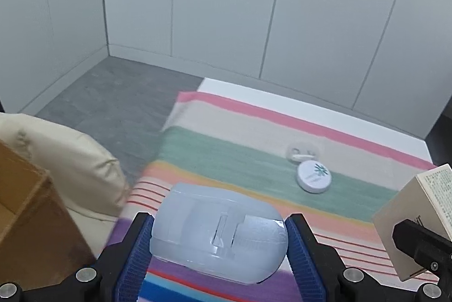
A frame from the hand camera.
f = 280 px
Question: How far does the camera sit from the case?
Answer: ~0.108 metres

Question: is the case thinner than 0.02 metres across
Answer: No

